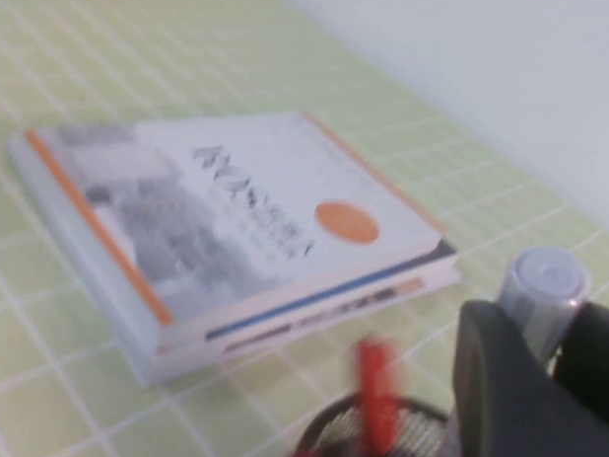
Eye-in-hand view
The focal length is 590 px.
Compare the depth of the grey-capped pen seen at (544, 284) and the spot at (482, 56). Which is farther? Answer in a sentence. Of the grey-capped pen seen at (544, 284) and the spot at (482, 56), the camera is farther from the spot at (482, 56).
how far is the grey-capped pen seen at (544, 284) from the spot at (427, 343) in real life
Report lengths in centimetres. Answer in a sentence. Going straight from the spot at (427, 343) to the grey-capped pen seen at (544, 284) covers 33.7 centimetres.
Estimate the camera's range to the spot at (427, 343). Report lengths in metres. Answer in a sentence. From the lens, the spot at (427, 343) is about 0.426 metres away.
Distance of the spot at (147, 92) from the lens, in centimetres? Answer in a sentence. The camera is separated from the spot at (147, 92) by 58.2 centimetres.
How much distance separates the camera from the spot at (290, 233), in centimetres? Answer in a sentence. The estimated depth of the spot at (290, 233) from the camera is 41.1 centimetres.
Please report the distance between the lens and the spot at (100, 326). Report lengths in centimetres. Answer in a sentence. The spot at (100, 326) appears at a camera distance of 34.0 centimetres.
